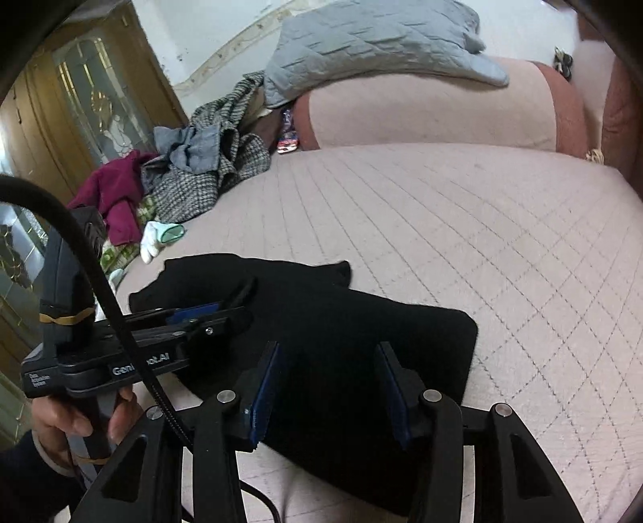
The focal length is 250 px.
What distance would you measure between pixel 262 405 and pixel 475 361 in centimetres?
13.9

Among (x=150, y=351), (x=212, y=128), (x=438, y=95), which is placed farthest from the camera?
(x=212, y=128)

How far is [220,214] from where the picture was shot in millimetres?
476

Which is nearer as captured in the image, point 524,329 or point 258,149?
point 524,329

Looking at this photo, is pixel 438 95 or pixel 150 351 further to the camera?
pixel 438 95

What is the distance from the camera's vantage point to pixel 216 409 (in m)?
0.07

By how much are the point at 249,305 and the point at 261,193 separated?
1.157 ft

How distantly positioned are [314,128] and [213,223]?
39.7 cm

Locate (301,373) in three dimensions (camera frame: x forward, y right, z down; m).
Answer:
(0.143, -0.013, 0.054)

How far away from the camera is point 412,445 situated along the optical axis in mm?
61

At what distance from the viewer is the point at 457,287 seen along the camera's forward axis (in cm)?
18.5

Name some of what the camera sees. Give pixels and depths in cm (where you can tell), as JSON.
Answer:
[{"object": "pink bolster", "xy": [430, 116], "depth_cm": 41.7}, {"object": "grey quilted pillow", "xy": [373, 36]}, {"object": "tweed garment", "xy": [201, 181], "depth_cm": 51.9}]

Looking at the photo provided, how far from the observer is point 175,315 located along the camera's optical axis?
0.584 feet

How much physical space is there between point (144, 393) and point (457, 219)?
0.40m

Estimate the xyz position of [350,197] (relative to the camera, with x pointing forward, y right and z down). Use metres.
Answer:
(0.342, 0.040, -0.125)

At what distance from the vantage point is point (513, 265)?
17.3cm

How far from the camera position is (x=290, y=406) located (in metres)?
0.13

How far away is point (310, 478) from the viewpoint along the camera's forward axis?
123 mm
